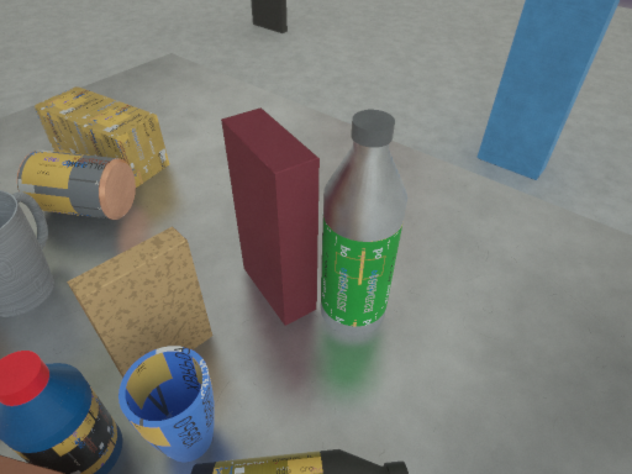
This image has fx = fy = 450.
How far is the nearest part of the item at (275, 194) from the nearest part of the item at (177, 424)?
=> Roughly 10.1 cm
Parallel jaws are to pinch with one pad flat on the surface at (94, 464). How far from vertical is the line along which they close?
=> Roughly 90 deg
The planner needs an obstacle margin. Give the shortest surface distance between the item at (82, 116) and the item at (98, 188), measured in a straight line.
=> Roughly 0.7 cm
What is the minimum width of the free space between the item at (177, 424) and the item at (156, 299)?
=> Roughly 3.8 cm
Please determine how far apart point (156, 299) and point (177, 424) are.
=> Roughly 10.4 cm
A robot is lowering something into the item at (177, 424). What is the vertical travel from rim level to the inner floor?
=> Roughly 8.3 cm
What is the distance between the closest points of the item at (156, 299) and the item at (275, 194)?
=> Roughly 6.5 cm
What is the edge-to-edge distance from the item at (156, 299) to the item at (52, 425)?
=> Roughly 2.7 cm
